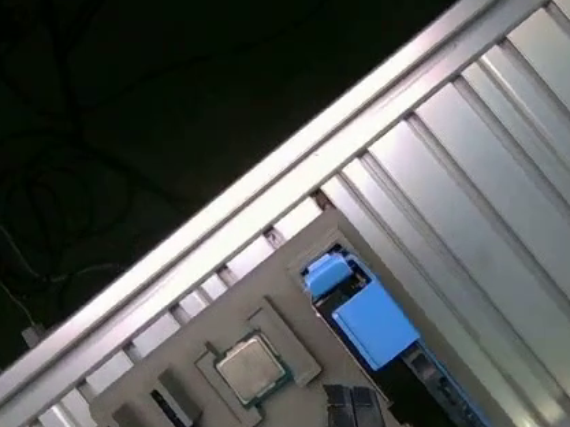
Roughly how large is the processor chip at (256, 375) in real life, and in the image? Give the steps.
Actual span ≈ 3.5 cm
Opposite edges: (234, 346), (269, 392)
Apparent span = √((269 - 234)² + (392 - 346)²) = 58 px
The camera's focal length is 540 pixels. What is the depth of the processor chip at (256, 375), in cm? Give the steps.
Depth = focal length × actual span / apparent span = 540 × 3.5 / 58 = 32.6 cm
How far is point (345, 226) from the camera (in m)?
0.35
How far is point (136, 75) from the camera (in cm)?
120.5
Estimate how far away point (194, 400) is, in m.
0.34
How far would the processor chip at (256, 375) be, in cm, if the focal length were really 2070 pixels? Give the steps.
Depth = focal length × actual span / apparent span = 2070 × 3.5 / 58 = 124.9 cm
